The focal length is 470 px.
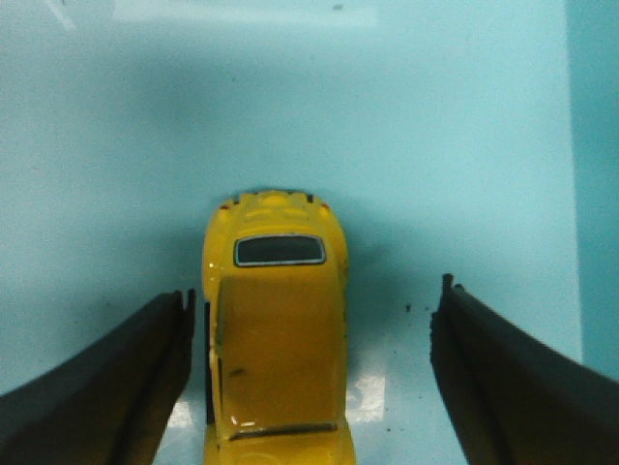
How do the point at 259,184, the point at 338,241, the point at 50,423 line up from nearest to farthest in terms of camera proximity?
the point at 50,423, the point at 338,241, the point at 259,184

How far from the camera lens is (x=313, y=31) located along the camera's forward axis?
18.3 cm

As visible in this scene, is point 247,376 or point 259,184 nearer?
point 247,376

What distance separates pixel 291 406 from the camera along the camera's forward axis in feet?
0.433

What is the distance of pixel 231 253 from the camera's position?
0.459 ft

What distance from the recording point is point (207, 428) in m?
0.143

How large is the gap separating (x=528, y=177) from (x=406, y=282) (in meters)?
0.066

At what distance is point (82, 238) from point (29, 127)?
0.139 feet

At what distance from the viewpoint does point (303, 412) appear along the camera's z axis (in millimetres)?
132

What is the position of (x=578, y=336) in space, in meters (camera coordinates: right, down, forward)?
(0.106, 0.049, 0.188)

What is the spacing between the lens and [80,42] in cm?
16.9

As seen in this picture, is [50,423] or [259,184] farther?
[259,184]

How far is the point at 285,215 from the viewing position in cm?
14.8

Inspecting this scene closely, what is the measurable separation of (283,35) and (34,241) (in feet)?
0.377

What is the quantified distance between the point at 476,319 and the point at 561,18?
159mm

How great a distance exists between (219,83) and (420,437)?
14.9 cm

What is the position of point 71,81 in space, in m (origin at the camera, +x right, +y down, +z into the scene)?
(-0.084, -0.045, 0.168)

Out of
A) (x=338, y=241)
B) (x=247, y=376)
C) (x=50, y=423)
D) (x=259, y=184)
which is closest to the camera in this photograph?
(x=50, y=423)

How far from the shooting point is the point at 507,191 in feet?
0.621

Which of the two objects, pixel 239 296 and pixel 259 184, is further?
pixel 259 184

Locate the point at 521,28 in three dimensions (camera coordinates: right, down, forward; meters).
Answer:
(0.087, -0.075, 0.196)

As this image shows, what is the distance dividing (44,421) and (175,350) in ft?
0.153

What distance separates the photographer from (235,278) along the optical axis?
13.6 cm
